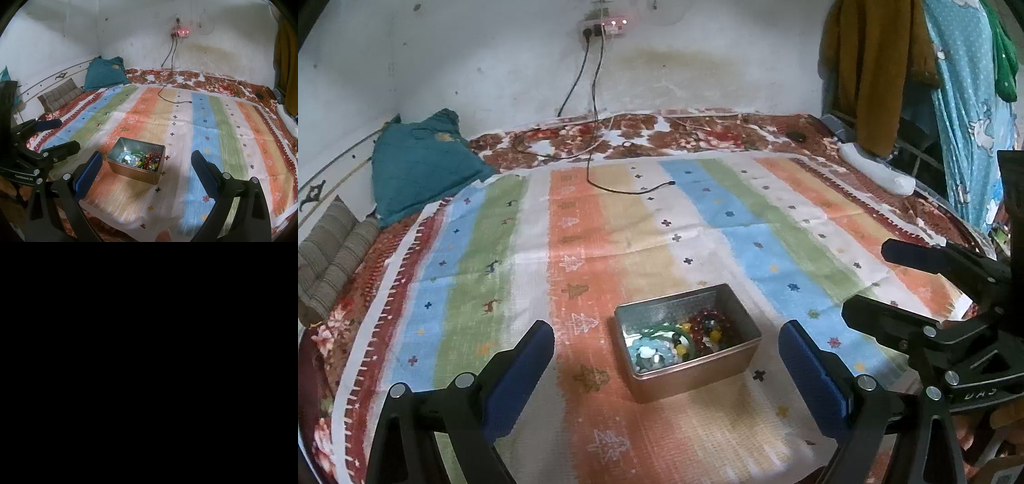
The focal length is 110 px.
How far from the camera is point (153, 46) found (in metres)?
0.96

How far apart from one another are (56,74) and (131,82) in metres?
0.72

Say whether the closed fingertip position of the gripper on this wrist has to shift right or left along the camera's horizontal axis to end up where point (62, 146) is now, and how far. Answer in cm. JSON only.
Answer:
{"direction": "left", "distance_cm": 10.0}

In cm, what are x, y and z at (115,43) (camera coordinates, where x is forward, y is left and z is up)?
(104.3, 37.0, 89.1)

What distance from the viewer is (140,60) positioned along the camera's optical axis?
109.4 cm

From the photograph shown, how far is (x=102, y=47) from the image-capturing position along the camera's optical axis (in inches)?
43.67

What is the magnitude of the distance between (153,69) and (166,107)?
0.68m

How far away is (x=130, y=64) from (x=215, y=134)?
3.698 ft

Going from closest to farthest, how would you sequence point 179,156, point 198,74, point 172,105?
point 179,156 → point 172,105 → point 198,74

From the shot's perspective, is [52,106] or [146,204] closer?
[146,204]

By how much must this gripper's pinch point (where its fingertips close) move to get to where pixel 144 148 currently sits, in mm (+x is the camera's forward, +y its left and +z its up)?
(212, 14, -46)

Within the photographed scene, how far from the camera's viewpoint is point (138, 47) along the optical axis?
1.01 m

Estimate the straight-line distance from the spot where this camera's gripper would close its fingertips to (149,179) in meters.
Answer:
0.17

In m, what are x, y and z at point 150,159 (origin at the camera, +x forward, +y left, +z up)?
(0.339, -0.006, -0.115)

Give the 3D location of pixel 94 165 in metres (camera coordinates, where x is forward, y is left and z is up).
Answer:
(0.089, 0.048, -0.039)

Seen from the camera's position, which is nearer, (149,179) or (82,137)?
(149,179)

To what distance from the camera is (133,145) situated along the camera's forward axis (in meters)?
0.35

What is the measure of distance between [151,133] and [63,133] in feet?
1.39

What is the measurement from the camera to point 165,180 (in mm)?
284

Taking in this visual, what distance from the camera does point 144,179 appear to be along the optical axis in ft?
0.89

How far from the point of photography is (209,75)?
89.9 cm

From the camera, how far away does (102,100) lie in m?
0.71

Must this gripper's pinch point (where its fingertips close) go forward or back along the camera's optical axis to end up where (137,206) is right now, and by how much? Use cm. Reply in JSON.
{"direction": "forward", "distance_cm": 8.8}

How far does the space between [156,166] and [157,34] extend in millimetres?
1121

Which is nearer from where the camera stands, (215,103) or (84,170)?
(84,170)

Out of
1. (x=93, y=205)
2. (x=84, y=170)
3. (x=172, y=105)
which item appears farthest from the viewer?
(x=172, y=105)

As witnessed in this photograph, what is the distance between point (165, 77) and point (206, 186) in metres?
1.00
